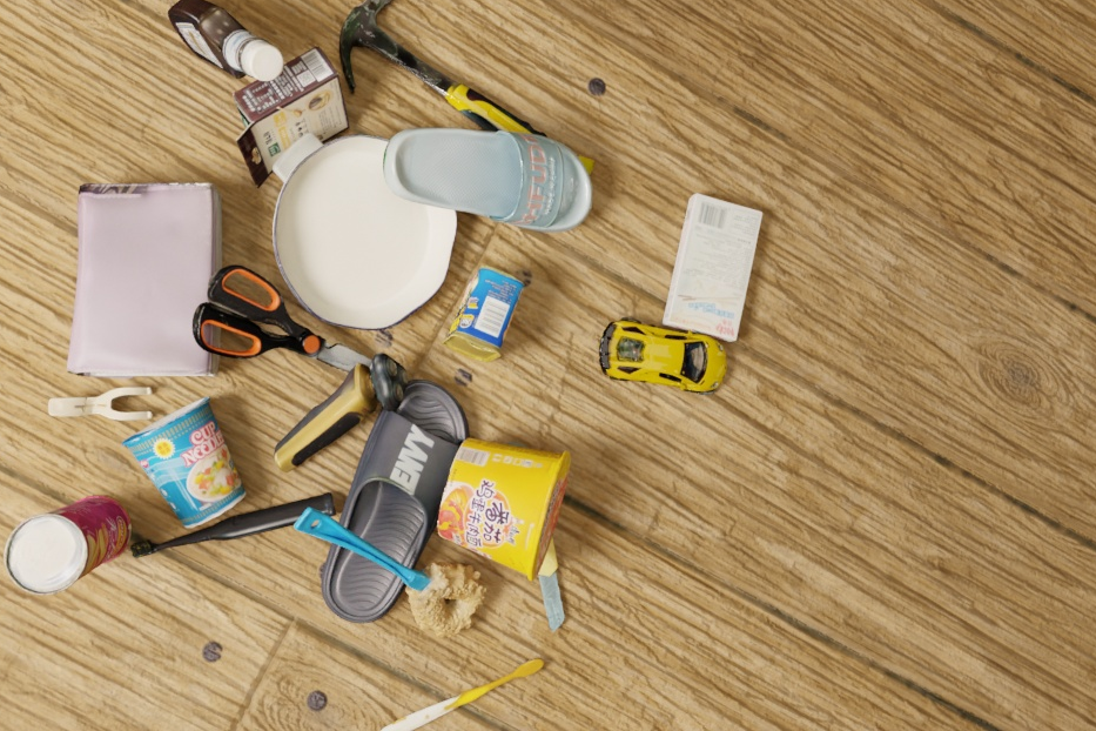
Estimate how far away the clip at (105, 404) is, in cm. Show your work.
Edge pixels: (48, 411), (152, 412)
True size across the line of sight ≈ 10.8 cm
Apparent size = √((152 - 48)² + (412 - 411)²) = 104 px
Focal length ≈ 1080 px
Depth = focal length × true size / apparent size = 1080 × 10.8 / 104 = 112.2 cm
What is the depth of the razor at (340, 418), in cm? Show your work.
Edge pixels: (275, 446), (404, 370)
True size across the line of sight ≈ 15.9 cm
Apparent size = √((404 - 275)² + (446 - 370)²) = 150 px
Depth = focal length × true size / apparent size = 1080 × 15.9 / 150 = 114.5 cm
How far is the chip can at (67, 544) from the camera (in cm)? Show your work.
Edge pixels: (10, 576), (122, 508)
True size across the line of sight ≈ 12.4 cm
Apparent size = √((122 - 10)² + (576 - 508)²) = 131 px
Depth = focal length × true size / apparent size = 1080 × 12.4 / 131 = 102.2 cm
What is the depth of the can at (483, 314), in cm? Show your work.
Edge pixels: (499, 270), (468, 357)
True size across the line of sight ≈ 9.9 cm
Apparent size = √((499 - 468)² + (357 - 270)²) = 92 px
Depth = focal length × true size / apparent size = 1080 × 9.9 / 92 = 116.2 cm
